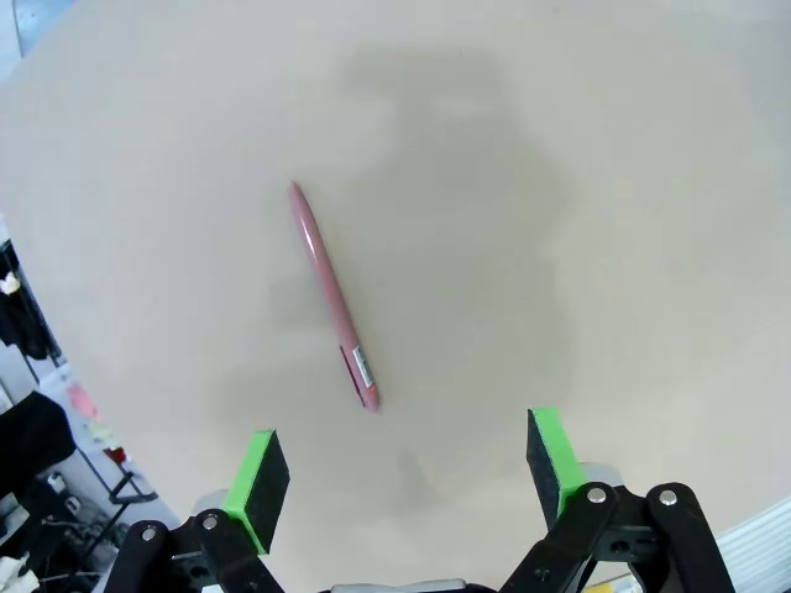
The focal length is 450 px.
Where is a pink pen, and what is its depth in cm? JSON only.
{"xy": [305, 222], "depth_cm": 23.4}
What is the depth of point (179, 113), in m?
0.220
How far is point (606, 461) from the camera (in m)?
0.276
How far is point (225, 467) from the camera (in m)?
0.310
